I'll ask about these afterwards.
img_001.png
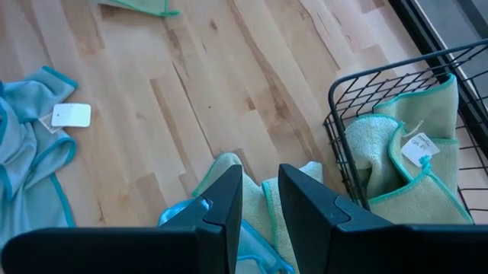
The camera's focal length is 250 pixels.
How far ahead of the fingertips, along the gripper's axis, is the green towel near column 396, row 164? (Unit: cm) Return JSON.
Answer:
{"answer_cm": 16.0}
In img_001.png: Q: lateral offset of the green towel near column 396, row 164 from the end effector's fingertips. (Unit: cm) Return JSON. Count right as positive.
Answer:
{"right_cm": 16.8}
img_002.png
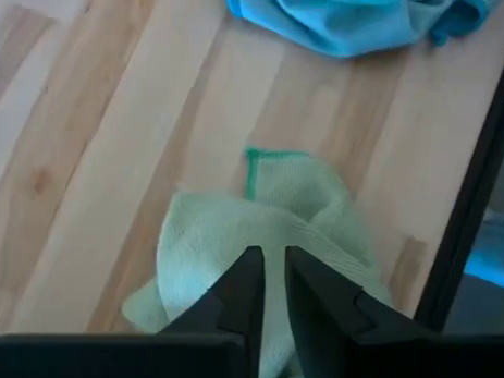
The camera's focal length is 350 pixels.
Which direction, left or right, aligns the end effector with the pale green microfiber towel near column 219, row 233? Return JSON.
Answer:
{"answer": "left"}
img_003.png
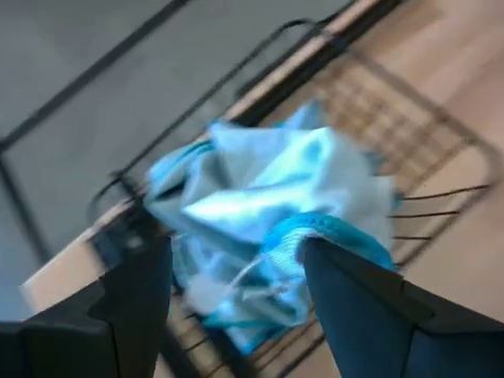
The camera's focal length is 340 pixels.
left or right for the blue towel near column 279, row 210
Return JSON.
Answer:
{"answer": "right"}
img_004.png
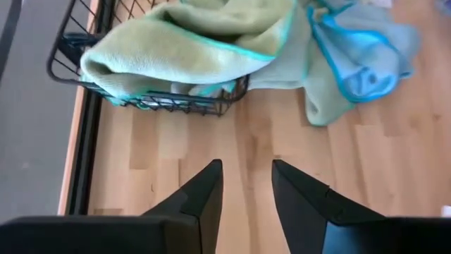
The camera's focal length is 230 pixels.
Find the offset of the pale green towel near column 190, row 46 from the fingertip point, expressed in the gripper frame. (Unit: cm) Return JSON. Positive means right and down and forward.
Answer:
{"right_cm": -4.7, "down_cm": -5.6, "forward_cm": 14.6}
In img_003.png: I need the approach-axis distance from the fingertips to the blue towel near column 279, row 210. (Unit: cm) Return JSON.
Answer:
{"answer_cm": 14.2}
